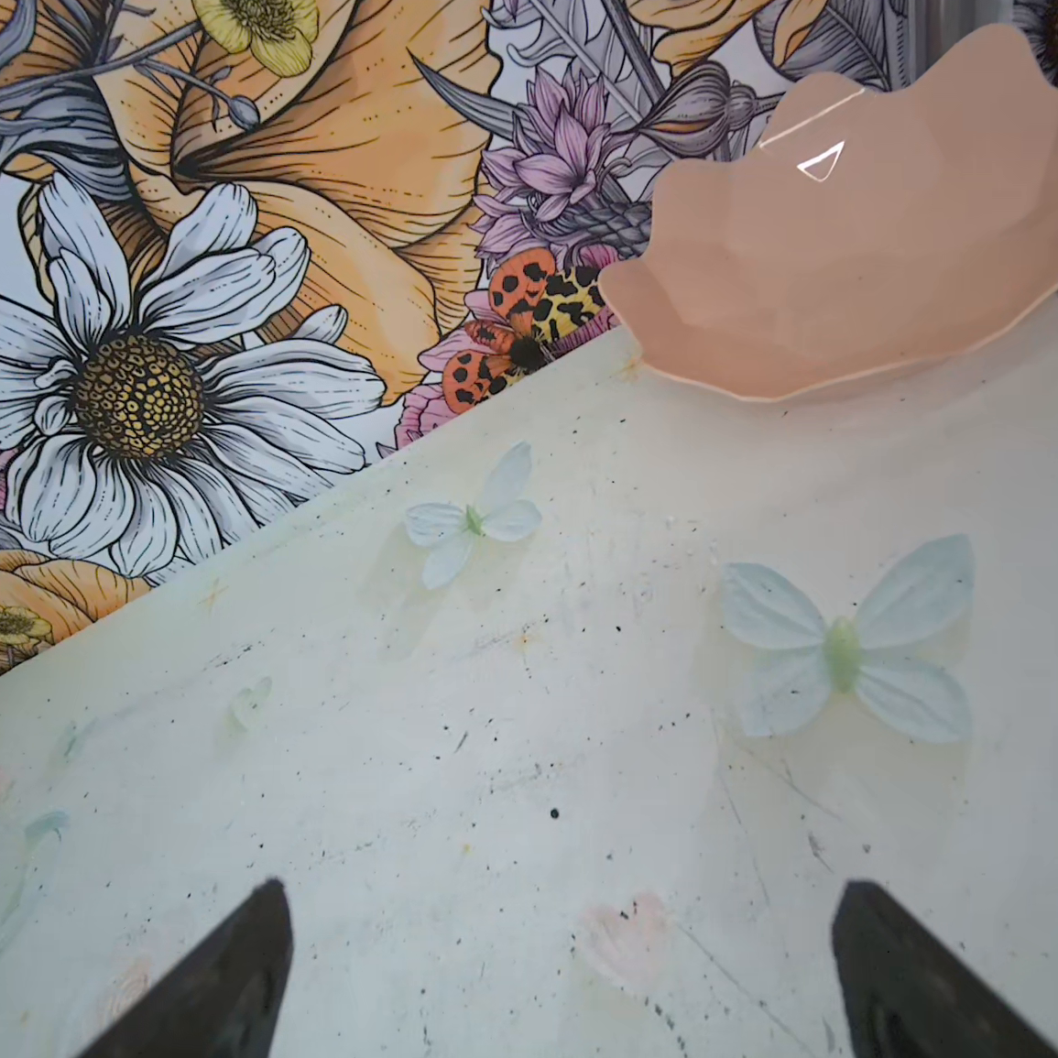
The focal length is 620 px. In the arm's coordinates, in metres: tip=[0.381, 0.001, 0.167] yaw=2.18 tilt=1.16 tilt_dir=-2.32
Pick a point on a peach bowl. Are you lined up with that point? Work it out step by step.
Peach bowl: pixel (891, 242)
Where the gripper would land if lowered straight down: (764, 997)
Gap right in the picture ≈ 0.143 m
Gap up in the picture ≈ 0.341 m
Picture right, in the arm's axes = (cos(yaw), sin(yaw)) = (cos(2.18), sin(2.18)) = (-0.572, 0.820)
Picture up, in the arm's axes = (-sin(yaw), cos(yaw)) = (-0.820, -0.572)
Move = gap right * picture right + gap up * picture up = 0.143 * (-0.572, 0.820) + 0.341 * (-0.820, -0.572) = (-0.361, -0.078) m
Goal = tip + move = (0.381, 0.001) + (-0.361, -0.078) = (0.020, -0.077) m
Distance to move = sqrt((-0.361)^2 + (-0.078)^2) = 0.369 m
Lined up (within 0.02 m)? 0.369 >= 0.02, so no
